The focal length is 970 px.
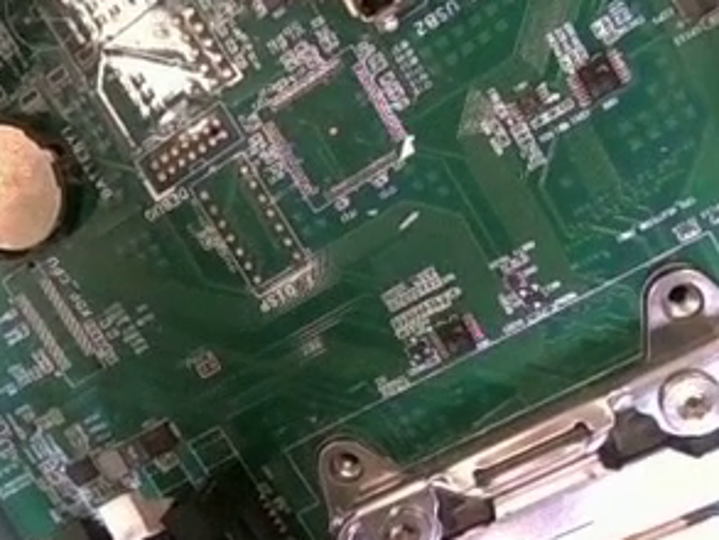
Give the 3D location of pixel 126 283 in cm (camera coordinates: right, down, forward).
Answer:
(-3.8, 0.2, 15.4)

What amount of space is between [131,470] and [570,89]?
0.302 feet

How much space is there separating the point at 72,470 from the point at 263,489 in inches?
1.37

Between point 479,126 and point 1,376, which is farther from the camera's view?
point 1,376

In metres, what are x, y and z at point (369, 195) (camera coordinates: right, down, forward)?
(0.001, -0.011, 0.145)

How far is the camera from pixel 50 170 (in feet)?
0.480

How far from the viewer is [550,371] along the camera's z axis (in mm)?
146

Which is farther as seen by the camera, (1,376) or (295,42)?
(1,376)

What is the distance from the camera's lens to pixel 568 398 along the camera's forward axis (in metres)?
0.145

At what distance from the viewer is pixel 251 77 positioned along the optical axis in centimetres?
14.4

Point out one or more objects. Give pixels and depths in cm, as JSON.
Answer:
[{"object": "cpu cover", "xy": [460, 524], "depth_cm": 14.8}]

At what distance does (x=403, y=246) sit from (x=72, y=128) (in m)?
0.054

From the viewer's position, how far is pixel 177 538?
0.141 metres

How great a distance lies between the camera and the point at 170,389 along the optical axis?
0.514ft

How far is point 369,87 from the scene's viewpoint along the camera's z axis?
0.464ft

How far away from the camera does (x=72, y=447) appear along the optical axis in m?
0.162
